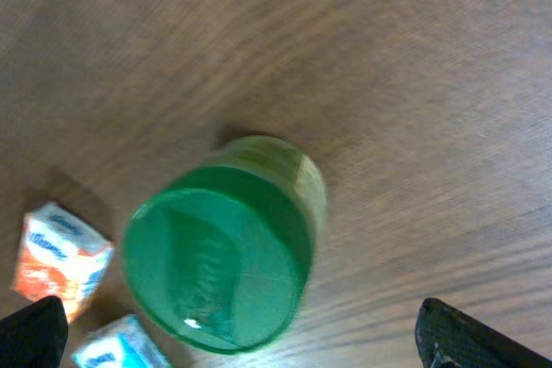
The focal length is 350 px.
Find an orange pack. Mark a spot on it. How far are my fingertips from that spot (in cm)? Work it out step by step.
Where the fingertips would meet: pixel (236, 317), depth ≈ 9.5 cm
Orange pack: pixel (66, 251), depth ≈ 21.9 cm
Ahead = object depth − fingertip depth = 21.9 − 9.5 = 12.4 cm
Right of the fingertips ≈ -10.9 cm
Down from the fingertips ≈ 0.4 cm
Straight-line distance = √(ahead² + right² + down²) = √(12.4² + (-10.9)² + 0.4²) = 16.5 cm
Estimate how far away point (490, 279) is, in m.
0.169
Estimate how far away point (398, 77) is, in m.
0.153
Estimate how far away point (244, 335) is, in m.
0.121
